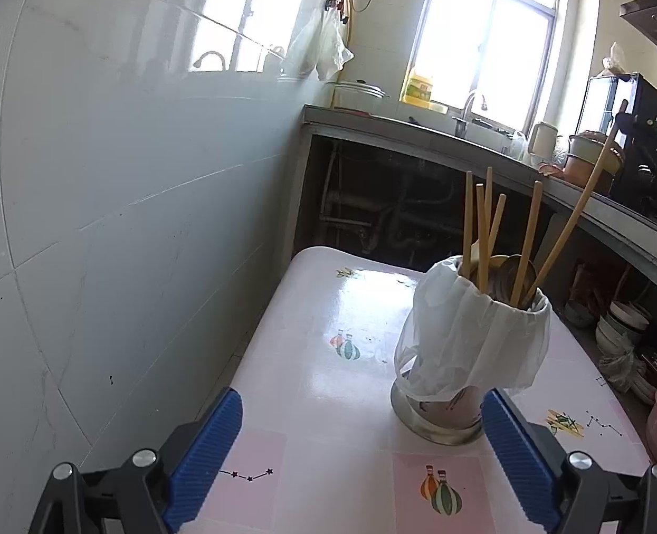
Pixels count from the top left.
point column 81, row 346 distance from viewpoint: 32.8 centimeters.
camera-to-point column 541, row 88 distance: 138.4 centimeters.
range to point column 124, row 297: 42.1 centimeters.
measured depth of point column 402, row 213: 152.9 centimeters.
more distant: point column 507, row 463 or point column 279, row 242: Point column 279, row 242.
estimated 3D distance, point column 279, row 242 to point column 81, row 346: 102.7 centimeters.
